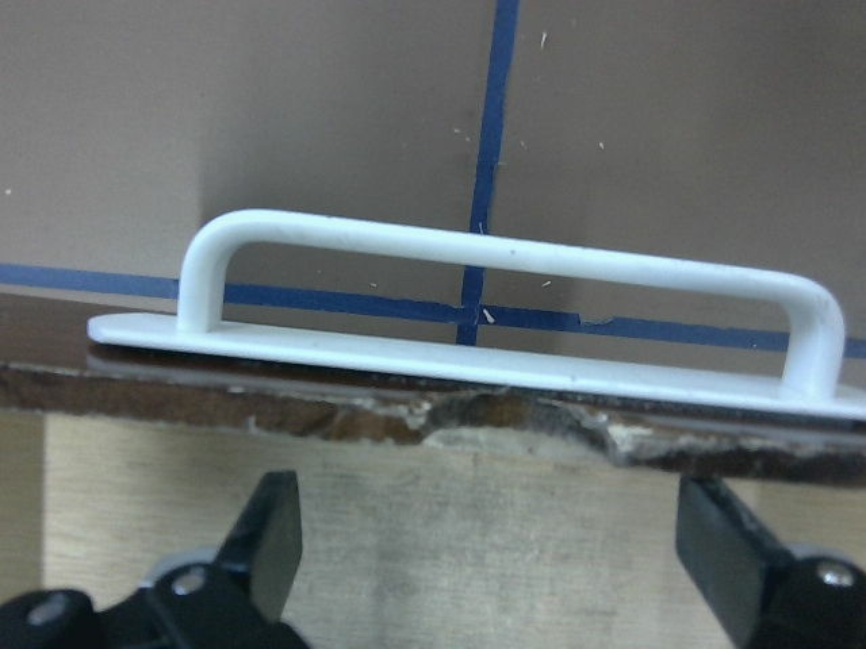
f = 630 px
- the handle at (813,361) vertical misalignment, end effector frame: up 0.03 m
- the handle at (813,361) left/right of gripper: right
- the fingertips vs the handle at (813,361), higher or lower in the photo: lower
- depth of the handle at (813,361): 0.16 m
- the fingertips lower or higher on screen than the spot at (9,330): lower
